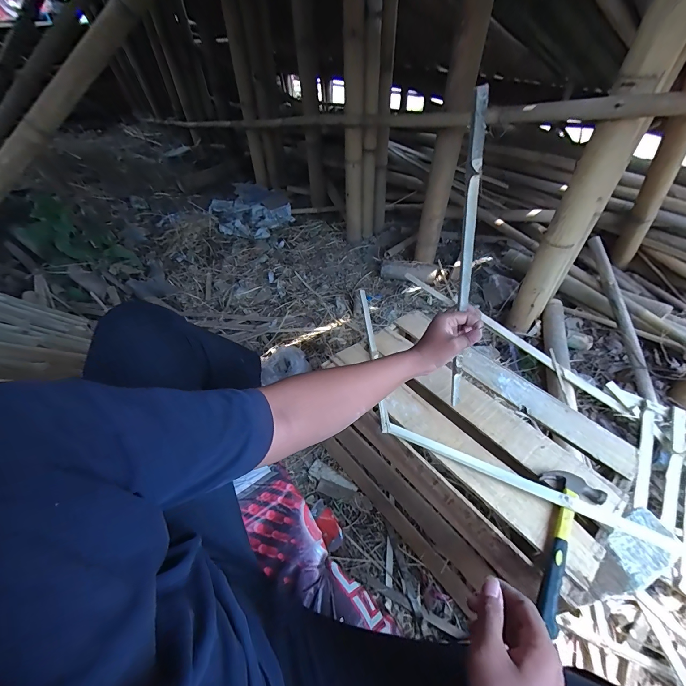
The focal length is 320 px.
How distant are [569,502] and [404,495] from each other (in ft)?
1.288

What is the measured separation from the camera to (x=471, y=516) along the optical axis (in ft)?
1.789

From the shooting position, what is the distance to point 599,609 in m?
0.703

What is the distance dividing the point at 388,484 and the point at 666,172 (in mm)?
1413

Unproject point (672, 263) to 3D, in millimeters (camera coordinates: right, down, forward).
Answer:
(1428, -345, 1391)

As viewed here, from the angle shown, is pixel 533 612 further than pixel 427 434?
No

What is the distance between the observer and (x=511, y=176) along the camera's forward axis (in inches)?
63.24

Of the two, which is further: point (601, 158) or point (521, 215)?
point (521, 215)

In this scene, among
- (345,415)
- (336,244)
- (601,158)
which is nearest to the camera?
(345,415)

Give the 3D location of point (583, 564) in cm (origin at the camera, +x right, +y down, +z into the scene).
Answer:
(36.2, 33.4, 48.3)

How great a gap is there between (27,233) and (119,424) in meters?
1.639

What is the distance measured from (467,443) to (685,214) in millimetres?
1416

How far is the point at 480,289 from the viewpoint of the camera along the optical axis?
4.619 ft

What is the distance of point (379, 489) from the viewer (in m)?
0.867

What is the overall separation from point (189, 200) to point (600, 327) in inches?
88.43

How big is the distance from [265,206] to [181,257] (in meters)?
0.670

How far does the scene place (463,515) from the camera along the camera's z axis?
56.3cm

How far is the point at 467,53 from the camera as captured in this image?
1031 mm

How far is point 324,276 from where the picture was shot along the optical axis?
160.4 cm

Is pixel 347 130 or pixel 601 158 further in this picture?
pixel 347 130

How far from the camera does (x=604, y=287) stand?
121.1 centimetres

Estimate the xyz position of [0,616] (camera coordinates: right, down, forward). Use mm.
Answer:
(-174, 139, 163)

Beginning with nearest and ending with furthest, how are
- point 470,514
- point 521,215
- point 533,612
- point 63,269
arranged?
point 533,612 → point 470,514 → point 63,269 → point 521,215
